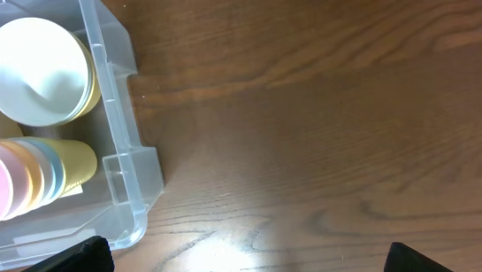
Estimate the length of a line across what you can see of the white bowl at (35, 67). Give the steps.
Physical size ≈ 11.6 cm
Opposite edges: (20, 121), (53, 22)
Apparent size = √((53 − 20)² + (121 − 22)²) = 104 px
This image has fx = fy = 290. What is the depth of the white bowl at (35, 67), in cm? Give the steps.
Depth = focal length × physical size ÷ apparent size = 290 × 11.6 ÷ 104 = 32.3 cm
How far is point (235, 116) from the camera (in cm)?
39.2
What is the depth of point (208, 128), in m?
0.395
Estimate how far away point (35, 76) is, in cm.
34.2
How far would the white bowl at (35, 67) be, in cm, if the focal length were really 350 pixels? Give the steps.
Depth = focal length × physical size ÷ apparent size = 350 × 11.6 ÷ 104 = 39.0 cm
